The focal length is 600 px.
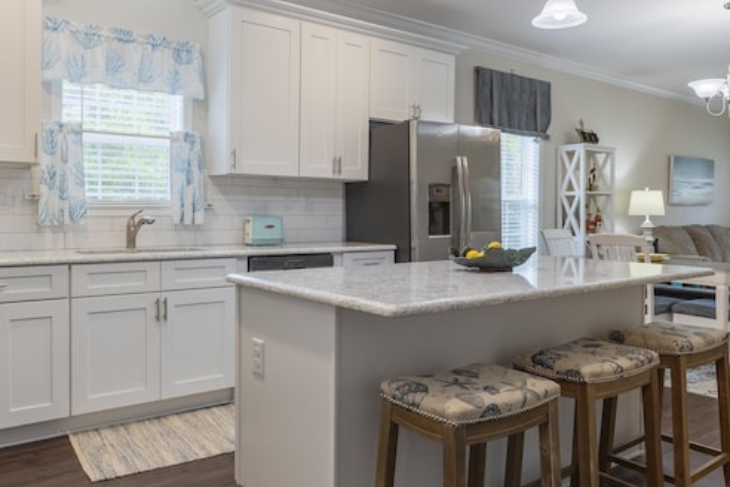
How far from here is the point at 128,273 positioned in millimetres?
3113

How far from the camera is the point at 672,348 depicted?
2359mm

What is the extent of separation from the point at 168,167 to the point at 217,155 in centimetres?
33

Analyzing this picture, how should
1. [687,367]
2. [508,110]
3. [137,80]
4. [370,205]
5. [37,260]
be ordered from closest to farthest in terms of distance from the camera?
[687,367] → [37,260] → [137,80] → [370,205] → [508,110]

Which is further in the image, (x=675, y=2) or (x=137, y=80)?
(x=675, y=2)

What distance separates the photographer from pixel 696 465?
2884 millimetres

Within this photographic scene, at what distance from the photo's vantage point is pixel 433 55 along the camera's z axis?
4760mm

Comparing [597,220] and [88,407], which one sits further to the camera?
[597,220]

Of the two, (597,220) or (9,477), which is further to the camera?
(597,220)

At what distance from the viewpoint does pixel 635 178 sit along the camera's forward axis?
24.7ft

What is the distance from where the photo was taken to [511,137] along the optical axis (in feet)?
19.7

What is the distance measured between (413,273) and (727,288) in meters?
3.00

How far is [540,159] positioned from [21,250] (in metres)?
4.85

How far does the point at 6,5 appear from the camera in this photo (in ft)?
9.44

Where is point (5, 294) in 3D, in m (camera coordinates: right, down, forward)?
(-1.69, 0.24, 2.75)

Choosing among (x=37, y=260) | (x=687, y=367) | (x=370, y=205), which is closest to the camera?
(x=687, y=367)

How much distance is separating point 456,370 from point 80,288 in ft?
6.59

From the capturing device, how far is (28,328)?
2.83m

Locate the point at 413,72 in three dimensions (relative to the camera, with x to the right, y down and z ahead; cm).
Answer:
(37, -132, 461)

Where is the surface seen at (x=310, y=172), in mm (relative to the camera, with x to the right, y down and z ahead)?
(-375, -487, 4122)

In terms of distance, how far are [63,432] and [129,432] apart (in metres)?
0.33

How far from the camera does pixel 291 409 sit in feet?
6.53

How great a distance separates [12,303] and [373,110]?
2683mm
